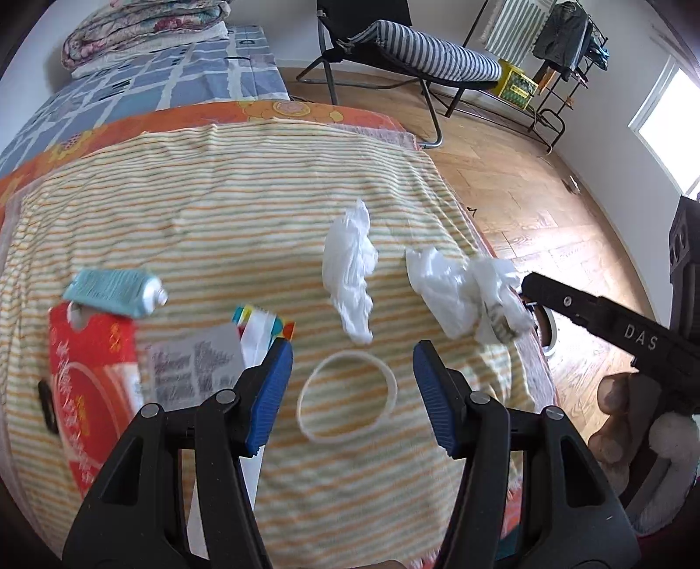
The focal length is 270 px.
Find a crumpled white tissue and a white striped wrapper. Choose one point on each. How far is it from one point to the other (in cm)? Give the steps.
Crumpled white tissue: at (350, 272), depth: about 17.2 cm
White striped wrapper: at (258, 332), depth: about 15.6 cm
Gap across the image: about 6.7 cm
Depth gap = 17.2 - 15.6 = 1.6 cm
Straight-line distance = sqrt(gap across the image^2 + depth gap^2) = sqrt(6.7^2 + 1.6^2) = 6.9 cm
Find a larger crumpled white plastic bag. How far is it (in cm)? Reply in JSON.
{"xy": [463, 297], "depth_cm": 19.6}
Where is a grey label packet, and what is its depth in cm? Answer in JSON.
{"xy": [192, 367], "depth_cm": 13.7}
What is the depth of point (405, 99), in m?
1.307
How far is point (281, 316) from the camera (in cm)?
18.4
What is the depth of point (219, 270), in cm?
18.5
